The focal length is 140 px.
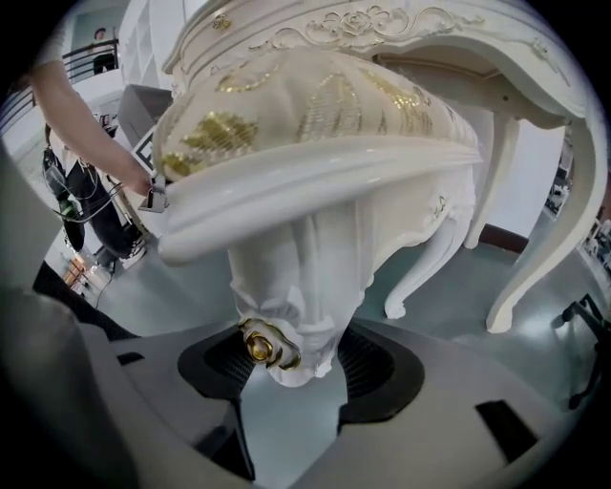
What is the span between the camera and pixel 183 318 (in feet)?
1.324

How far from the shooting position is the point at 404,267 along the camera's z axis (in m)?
0.437
